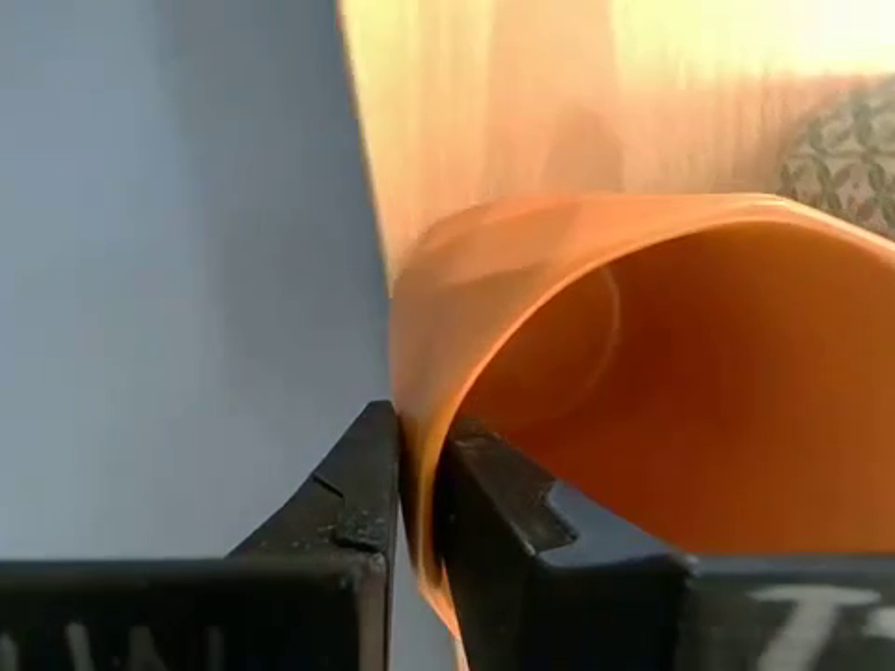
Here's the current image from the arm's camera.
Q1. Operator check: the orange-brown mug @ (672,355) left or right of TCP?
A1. right

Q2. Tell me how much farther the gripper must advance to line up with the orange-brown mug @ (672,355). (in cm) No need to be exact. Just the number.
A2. 4

